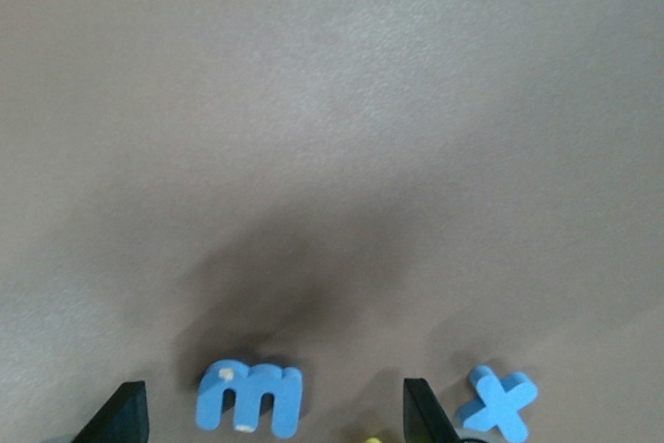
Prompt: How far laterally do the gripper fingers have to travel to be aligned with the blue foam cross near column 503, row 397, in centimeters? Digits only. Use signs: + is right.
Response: 8.2

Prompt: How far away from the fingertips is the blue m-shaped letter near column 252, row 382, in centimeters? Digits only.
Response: 1.4

